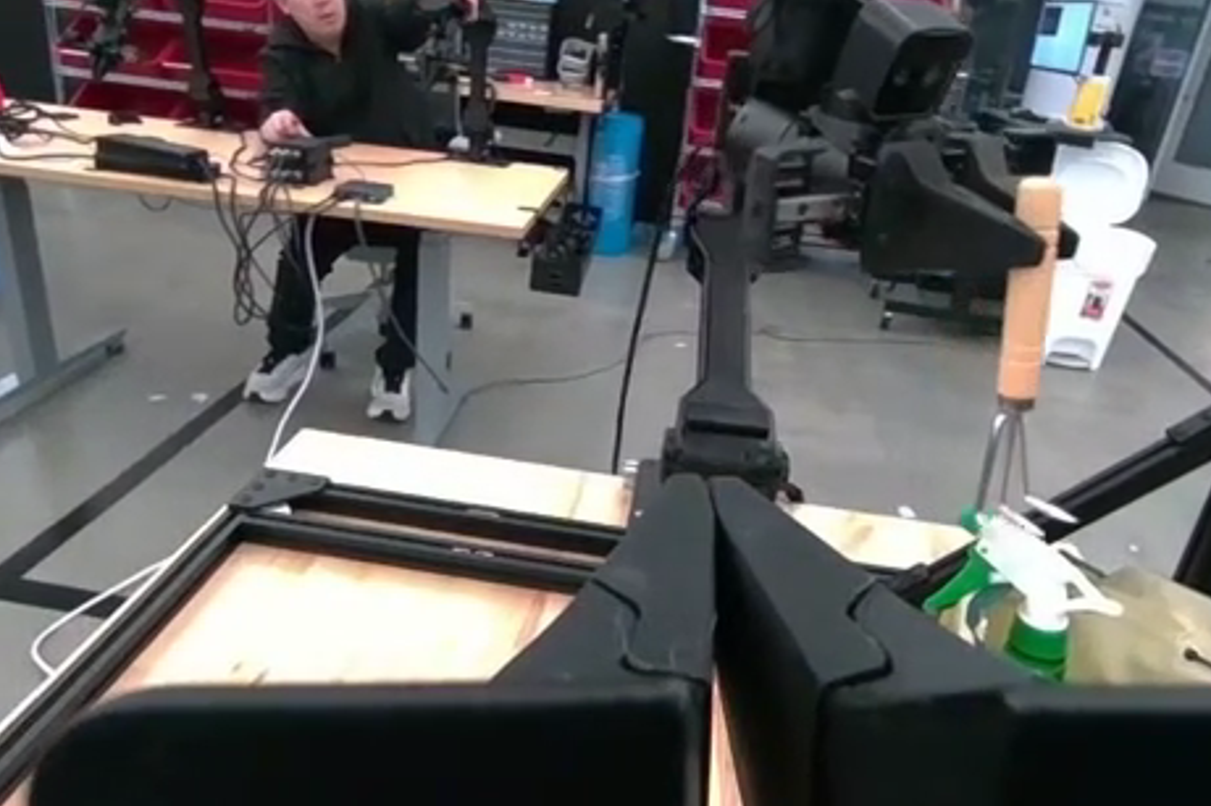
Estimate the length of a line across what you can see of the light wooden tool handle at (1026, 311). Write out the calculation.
Real size ≈ 9.2 cm
Edges: (1016, 399), (1042, 180)
Size in pixels = √((1042 - 1016)² + (399 - 180)²) = 221 px
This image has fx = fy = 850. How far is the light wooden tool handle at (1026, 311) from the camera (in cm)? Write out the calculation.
Distance = focal length · real size / size in pixels = 850 · 9.2 / 221 = 35.4 cm
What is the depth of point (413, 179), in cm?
219.2
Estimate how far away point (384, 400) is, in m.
2.590
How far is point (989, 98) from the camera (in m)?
3.991
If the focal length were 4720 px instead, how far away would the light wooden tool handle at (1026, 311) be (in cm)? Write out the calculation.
Distance = focal length · real size / size in pixels = 4720 · 9.2 / 221 = 196.5 cm
